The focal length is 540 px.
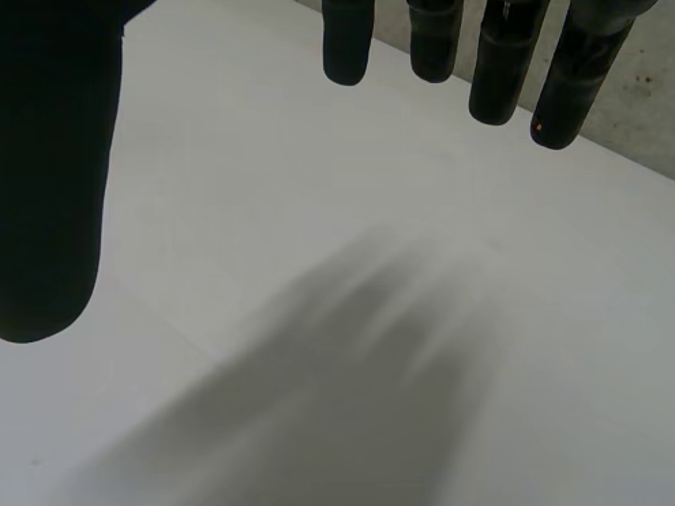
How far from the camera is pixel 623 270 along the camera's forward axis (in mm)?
365

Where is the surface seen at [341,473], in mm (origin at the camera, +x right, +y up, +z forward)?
(1, -78, 188)

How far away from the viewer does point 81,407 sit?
17.9 centimetres

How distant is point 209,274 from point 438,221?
157mm

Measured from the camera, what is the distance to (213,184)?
11.81 inches

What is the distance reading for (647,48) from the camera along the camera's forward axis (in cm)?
55.1

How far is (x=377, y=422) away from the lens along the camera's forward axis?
0.683 ft

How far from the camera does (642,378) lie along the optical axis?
277mm

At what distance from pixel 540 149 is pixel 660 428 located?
33.0 cm

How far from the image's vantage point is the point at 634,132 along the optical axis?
1.913 ft

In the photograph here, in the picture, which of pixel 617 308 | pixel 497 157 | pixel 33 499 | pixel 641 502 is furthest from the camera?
pixel 497 157

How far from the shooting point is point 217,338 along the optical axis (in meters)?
0.216

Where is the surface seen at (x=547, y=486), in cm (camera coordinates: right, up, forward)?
(8.2, -9.2, 20.9)

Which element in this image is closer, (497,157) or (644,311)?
(644,311)

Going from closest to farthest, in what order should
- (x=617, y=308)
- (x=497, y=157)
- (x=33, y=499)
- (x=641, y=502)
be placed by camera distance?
(x=33, y=499) → (x=641, y=502) → (x=617, y=308) → (x=497, y=157)

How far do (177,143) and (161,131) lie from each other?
17 millimetres

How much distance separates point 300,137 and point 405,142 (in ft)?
0.307

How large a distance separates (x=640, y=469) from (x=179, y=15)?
54.4cm

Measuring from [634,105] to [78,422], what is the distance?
23.80 inches

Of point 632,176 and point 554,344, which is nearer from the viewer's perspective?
point 554,344

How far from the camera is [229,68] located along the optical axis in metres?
0.455

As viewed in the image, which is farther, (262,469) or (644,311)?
(644,311)

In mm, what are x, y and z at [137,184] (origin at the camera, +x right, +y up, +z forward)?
(-105, 36, 280)
